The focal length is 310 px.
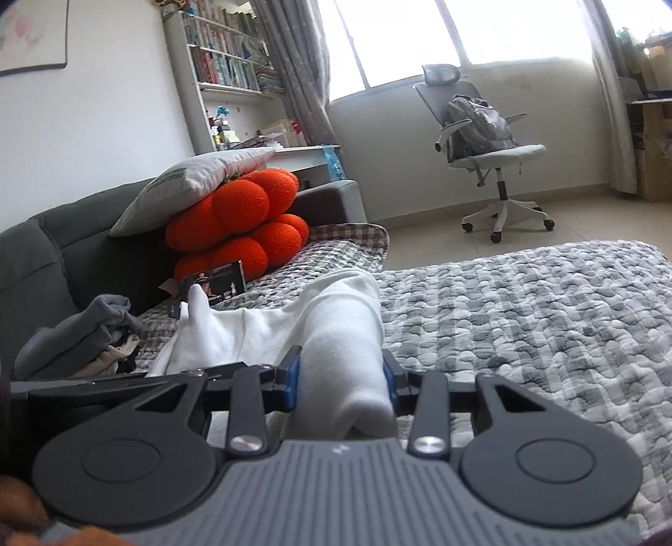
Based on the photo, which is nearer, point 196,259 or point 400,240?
point 196,259

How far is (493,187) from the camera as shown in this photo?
6.361ft

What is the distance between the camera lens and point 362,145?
2183 millimetres

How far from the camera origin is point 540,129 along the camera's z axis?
1705mm

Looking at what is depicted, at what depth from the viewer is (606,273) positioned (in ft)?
0.801

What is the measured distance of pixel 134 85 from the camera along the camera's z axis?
99.8 cm

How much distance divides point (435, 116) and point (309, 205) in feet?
3.916

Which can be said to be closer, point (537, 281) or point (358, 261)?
point (537, 281)

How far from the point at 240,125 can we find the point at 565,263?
201.5 centimetres

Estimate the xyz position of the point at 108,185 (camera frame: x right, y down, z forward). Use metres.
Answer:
(-0.871, -0.356, 0.920)

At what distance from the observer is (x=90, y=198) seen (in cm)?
73.0

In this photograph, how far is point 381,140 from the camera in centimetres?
212.8

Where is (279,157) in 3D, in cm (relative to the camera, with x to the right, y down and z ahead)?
(-28.2, -58.3, 141.5)

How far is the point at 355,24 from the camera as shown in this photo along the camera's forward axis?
1810 mm

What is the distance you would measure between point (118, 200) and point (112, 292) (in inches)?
12.82

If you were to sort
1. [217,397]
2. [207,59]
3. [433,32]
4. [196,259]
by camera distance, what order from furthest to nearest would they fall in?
[433,32] > [207,59] > [196,259] > [217,397]

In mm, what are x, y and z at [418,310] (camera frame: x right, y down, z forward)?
(86, 34, 325)

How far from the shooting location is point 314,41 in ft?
5.766

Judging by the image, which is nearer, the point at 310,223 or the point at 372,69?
the point at 310,223

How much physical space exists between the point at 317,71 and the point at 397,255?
143.3cm

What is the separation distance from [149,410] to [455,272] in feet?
1.220

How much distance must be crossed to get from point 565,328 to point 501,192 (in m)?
1.709

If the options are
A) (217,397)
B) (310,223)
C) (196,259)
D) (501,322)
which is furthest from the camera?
(310,223)
